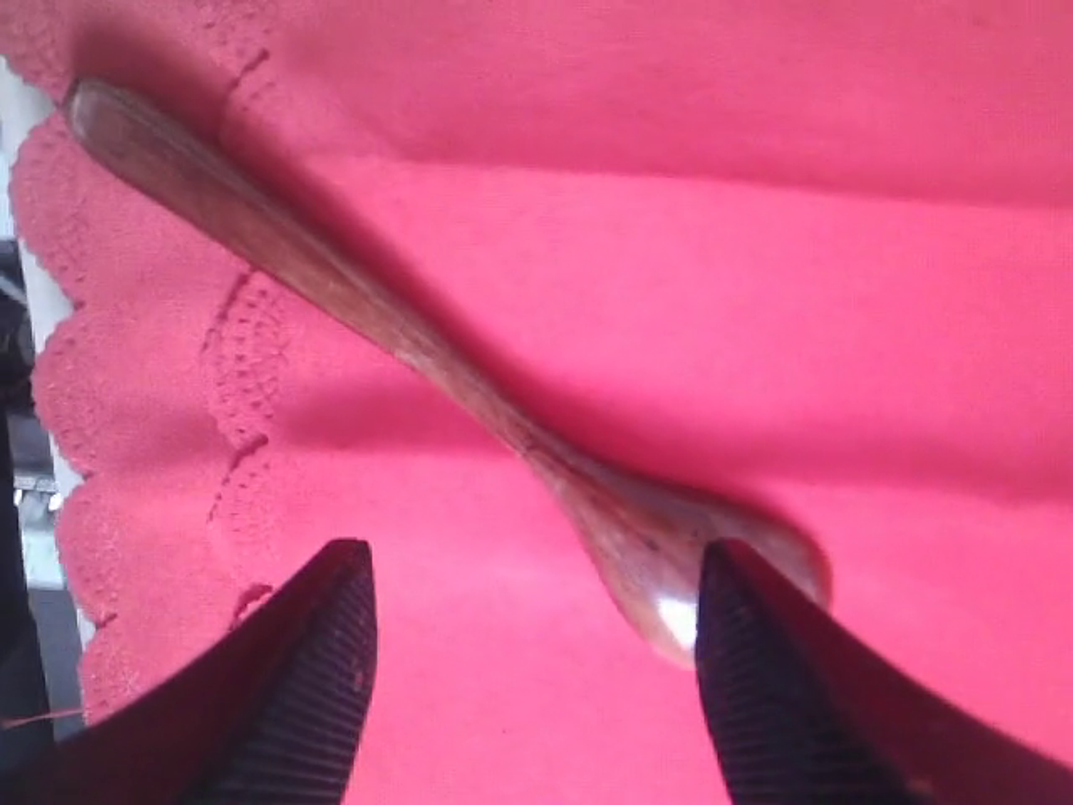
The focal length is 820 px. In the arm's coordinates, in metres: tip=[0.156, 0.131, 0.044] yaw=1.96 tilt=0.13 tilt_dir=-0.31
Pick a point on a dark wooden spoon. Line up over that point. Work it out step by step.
Dark wooden spoon: pixel (421, 356)
Going straight down, the gripper lands at: (560, 428)
Gap right in the picture ≈ -0.028 m
Gap up in the picture ≈ 0.015 m
Picture right, in the arm's axes = (cos(yaw), sin(yaw)) = (cos(1.96), sin(1.96)) = (-0.379, 0.925)
Picture up, in the arm's axes = (-sin(yaw), cos(yaw)) = (-0.925, -0.379)
Move = gap right × picture right + gap up × picture up = -0.028 × (-0.379, 0.925) + 0.015 × (-0.925, -0.379) = (-0.003, -0.032) m
New position = tip + move = (0.156, 0.131) + (-0.003, -0.032) = (0.153, 0.099) m
Length of the move = √((-0.003)² + (-0.032)²) = 0.032 m
Already lined up (within 0.02 m)? 0.032 ≥ 0.02, so no
